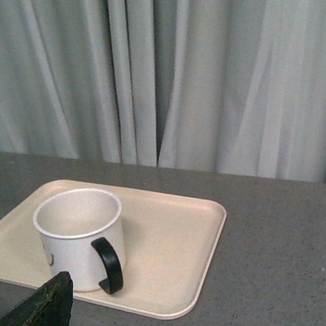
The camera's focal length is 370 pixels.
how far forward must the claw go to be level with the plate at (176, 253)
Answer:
Looks like 304 mm.
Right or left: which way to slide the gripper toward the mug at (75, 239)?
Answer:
Pretty sure it's left.
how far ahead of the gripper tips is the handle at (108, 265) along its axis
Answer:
Close to 210 mm.
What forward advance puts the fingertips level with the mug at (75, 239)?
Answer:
It's 230 mm.
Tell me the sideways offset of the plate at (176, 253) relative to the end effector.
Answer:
For the plate at (176, 253): 33 mm to the left.
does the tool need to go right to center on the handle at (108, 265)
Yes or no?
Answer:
No.
